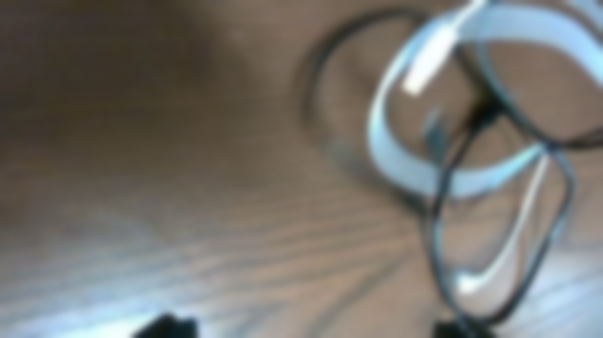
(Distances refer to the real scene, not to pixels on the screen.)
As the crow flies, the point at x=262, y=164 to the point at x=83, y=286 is 8.9cm.
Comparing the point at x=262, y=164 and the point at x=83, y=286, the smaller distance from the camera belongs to the point at x=83, y=286.
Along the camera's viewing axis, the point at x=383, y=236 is 22.6cm out.
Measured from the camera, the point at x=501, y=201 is 27.2cm away.
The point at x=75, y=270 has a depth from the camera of 15.9cm.
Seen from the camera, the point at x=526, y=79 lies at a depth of 28.6cm.
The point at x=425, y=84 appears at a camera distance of 24.3cm.
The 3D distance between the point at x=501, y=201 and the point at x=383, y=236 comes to 10.2cm.
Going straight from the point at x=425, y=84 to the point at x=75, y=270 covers 20.1cm.
